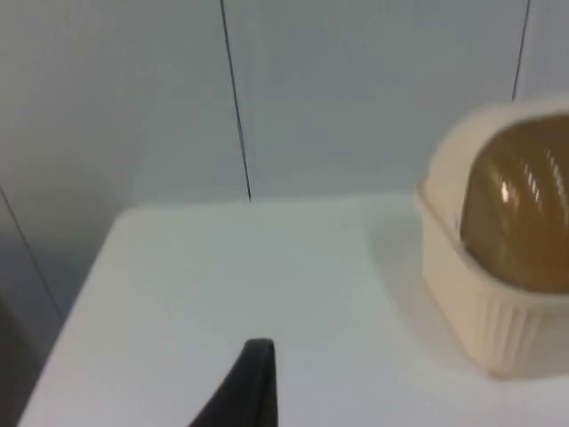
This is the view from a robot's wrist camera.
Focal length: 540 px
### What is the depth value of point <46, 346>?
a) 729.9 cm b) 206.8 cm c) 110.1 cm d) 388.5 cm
c)

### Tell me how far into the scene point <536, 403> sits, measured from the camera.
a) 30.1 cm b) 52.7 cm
b)

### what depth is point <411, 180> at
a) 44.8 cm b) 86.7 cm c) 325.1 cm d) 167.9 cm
b)

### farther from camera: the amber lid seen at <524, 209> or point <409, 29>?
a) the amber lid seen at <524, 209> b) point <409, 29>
b)

